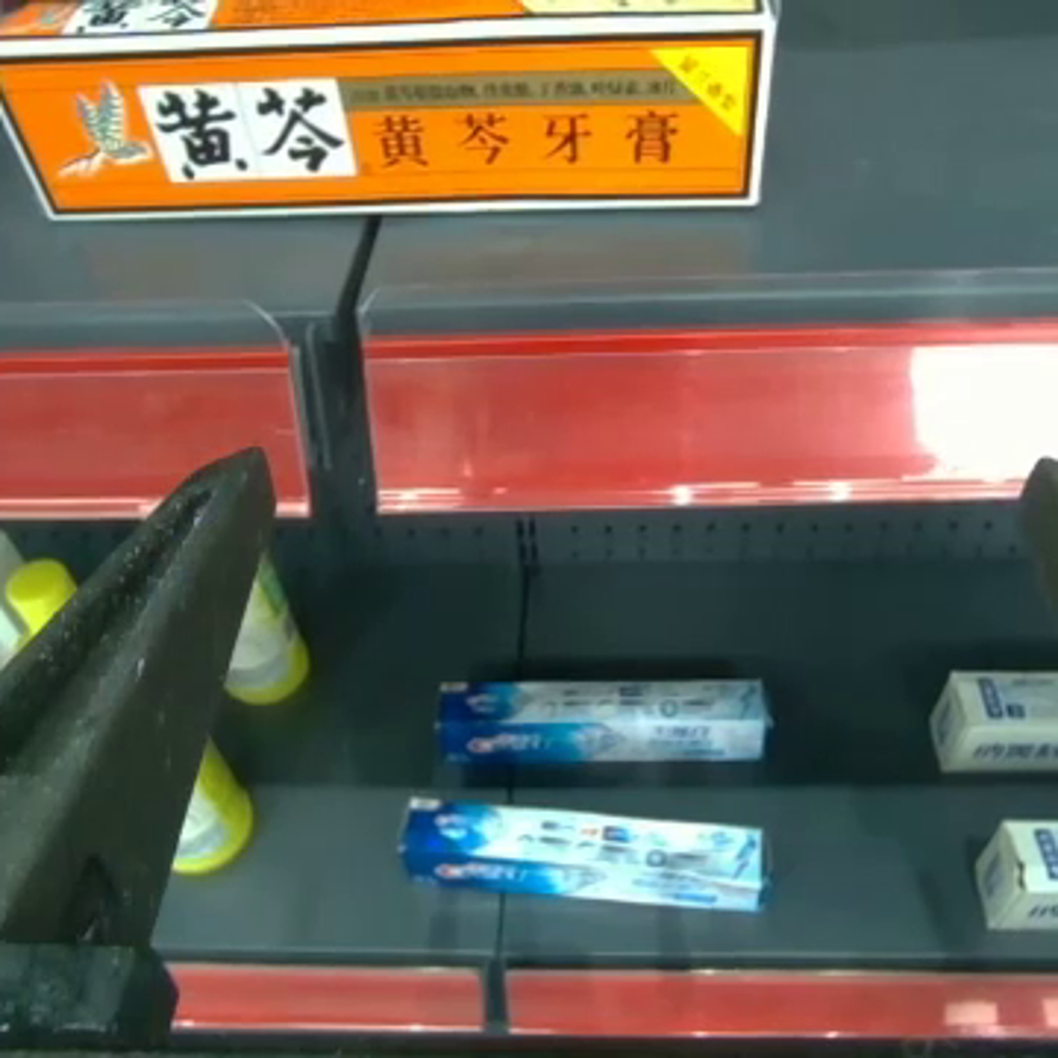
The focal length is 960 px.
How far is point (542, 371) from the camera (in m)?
0.22
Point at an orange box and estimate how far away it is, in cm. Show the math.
Position in the image: (380, 113)
Opposite edges: (13, 138), (765, 106)
Size in the image = √((765 − 13)² + (138 − 106)²) = 753 px
True size ≈ 18.8 cm
Depth = focal length × true size ÷ size in the image = 960 × 18.8 ÷ 753 = 24.0 cm
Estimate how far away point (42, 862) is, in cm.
7.1
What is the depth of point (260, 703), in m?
0.63
